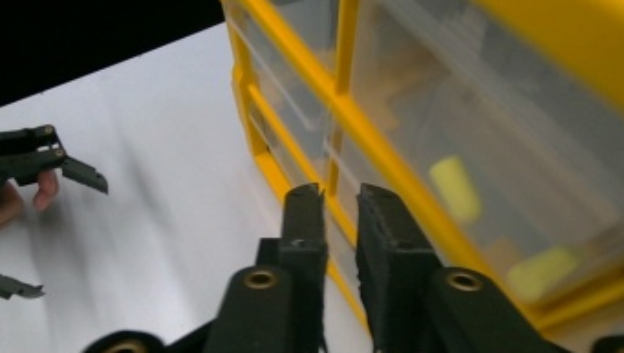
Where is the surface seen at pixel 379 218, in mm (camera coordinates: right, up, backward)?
(15, -9, -88)

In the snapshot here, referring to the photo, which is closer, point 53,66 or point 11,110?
point 11,110

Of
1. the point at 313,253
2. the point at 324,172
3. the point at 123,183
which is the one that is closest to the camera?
the point at 313,253

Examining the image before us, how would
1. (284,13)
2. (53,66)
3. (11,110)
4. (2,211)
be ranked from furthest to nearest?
1. (53,66)
2. (11,110)
3. (2,211)
4. (284,13)

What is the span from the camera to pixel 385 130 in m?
0.17

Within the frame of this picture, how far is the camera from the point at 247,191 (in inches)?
16.03

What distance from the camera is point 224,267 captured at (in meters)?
0.36

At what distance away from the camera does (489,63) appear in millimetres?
102

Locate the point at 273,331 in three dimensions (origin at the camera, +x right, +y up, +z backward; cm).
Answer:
(-0.5, -2.2, -5.6)

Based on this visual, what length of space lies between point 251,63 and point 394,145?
6.68 inches

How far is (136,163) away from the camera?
427mm

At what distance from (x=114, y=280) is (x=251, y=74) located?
22.9 cm

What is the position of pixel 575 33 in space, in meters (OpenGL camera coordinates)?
(0.047, 0.025, -0.072)

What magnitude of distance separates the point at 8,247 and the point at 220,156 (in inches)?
8.86

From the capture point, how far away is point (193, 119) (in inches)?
18.00

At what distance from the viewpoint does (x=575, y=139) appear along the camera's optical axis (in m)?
0.09

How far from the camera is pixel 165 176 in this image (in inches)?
16.48

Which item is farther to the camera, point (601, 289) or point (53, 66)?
point (53, 66)

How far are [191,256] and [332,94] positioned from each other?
254mm

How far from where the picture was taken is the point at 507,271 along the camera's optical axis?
5.13 inches

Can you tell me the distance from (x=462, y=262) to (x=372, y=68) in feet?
0.26

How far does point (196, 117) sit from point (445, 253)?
372mm

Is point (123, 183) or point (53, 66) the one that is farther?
point (53, 66)
